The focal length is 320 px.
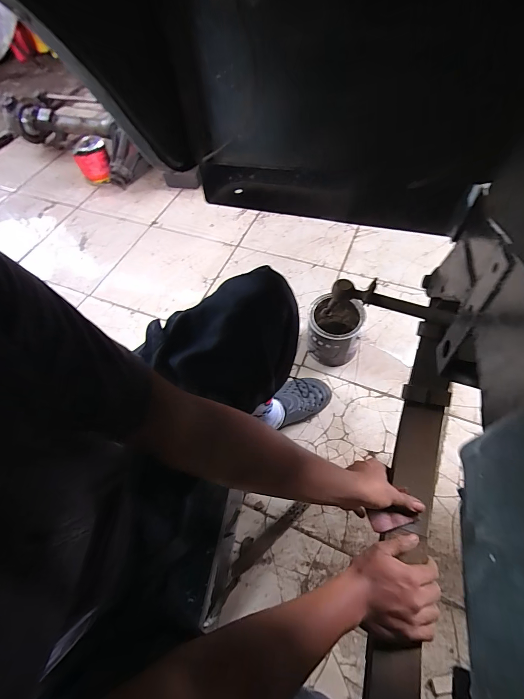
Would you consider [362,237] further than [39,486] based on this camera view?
Yes

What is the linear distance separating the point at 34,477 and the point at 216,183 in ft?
1.72

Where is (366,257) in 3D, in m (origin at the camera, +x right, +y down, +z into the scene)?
(0.381, -0.334, 1.178)

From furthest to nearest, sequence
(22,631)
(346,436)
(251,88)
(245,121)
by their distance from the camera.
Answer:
(346,436) > (245,121) > (251,88) > (22,631)

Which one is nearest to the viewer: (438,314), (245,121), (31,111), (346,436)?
(245,121)

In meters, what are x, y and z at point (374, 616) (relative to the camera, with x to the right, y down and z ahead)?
(0.152, 0.359, 0.437)

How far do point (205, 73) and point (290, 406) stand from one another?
0.65 m

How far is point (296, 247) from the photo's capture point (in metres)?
1.21

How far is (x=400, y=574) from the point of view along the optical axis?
1.468 ft

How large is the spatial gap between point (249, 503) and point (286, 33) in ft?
2.65

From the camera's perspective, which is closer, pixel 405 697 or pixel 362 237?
pixel 405 697

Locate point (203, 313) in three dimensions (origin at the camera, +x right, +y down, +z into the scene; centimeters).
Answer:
(-7.8, -4.7, 43.0)

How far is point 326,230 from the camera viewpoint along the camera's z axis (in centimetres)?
127.0

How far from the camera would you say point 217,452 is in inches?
13.52

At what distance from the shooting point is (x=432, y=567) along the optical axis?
47.0 centimetres

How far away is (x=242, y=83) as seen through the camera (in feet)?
1.19

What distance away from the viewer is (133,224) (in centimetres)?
131.3

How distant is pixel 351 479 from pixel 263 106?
482 mm

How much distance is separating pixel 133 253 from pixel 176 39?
37.40 inches

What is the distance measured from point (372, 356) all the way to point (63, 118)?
1.61 m

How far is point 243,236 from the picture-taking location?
4.070 ft

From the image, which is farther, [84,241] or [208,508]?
[84,241]

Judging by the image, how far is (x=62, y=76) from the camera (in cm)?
186.2
